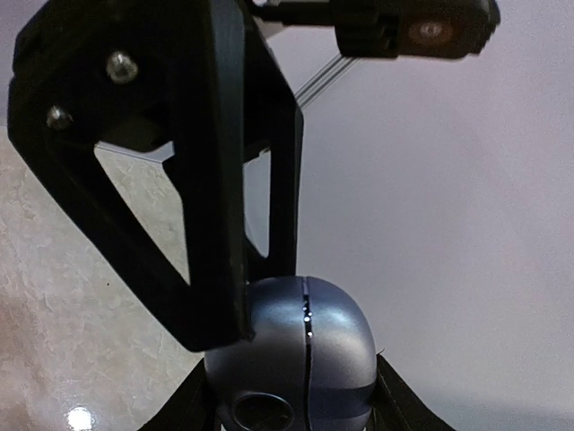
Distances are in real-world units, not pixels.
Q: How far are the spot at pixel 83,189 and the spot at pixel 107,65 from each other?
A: 2.9 cm
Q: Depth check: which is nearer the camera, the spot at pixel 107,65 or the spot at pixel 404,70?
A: the spot at pixel 107,65
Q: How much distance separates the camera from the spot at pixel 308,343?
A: 6.3 cm
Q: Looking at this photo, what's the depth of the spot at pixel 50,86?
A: 5.0 cm
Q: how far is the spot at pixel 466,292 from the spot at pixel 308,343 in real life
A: 48.3 cm
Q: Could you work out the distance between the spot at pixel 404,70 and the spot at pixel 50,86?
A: 63.8 cm
